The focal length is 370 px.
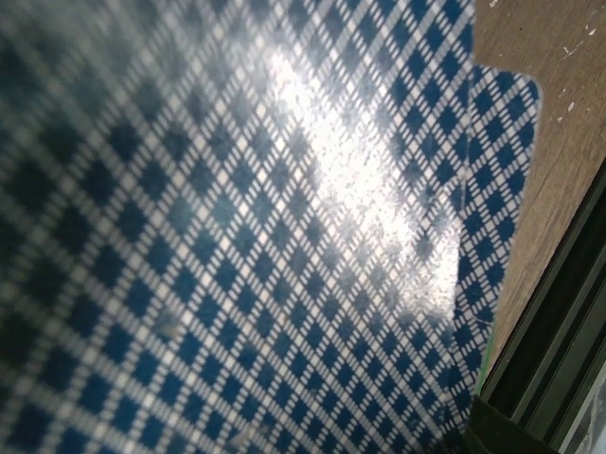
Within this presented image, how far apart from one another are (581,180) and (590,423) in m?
0.205

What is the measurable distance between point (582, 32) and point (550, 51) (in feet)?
0.120

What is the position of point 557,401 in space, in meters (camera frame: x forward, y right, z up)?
(0.304, 0.208, -0.142)

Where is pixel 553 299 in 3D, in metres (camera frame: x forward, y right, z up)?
(0.312, 0.209, -0.059)

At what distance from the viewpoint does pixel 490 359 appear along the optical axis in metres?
0.287

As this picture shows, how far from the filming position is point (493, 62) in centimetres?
28.0

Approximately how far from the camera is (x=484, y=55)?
277mm

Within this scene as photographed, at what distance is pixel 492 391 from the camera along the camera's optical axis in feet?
1.011

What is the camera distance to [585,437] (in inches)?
12.19

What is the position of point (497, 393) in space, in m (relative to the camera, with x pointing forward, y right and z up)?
(0.308, 0.160, -0.137)

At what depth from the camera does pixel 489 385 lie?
12.00 inches

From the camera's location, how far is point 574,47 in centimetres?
29.8

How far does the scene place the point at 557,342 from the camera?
0.995ft

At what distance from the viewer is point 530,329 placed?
31.1cm
